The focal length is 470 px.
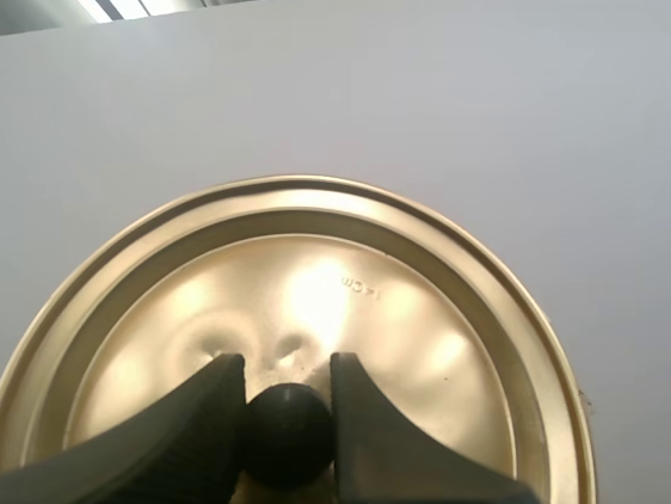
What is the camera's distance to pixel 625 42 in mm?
390

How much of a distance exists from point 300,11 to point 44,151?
0.849 feet

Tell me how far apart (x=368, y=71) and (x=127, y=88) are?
21.7 cm

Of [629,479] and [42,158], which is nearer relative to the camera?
[629,479]

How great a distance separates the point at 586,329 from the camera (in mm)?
353

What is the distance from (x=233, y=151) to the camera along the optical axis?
38.6cm

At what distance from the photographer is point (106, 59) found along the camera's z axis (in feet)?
1.421

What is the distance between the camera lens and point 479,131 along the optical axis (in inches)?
14.74

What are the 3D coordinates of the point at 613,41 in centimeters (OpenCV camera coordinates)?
(23.5, -17.9, 39.0)

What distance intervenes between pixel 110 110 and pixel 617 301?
0.455 m

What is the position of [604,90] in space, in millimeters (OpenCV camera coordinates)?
(221, -133, 377)

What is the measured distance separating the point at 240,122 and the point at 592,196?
293mm

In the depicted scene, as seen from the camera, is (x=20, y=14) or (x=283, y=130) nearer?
(x=283, y=130)

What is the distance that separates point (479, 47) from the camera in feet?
1.306

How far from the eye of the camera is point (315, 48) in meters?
0.411

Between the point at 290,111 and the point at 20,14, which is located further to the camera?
the point at 20,14

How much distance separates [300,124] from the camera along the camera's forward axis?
389 mm

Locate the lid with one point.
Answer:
(413,332)
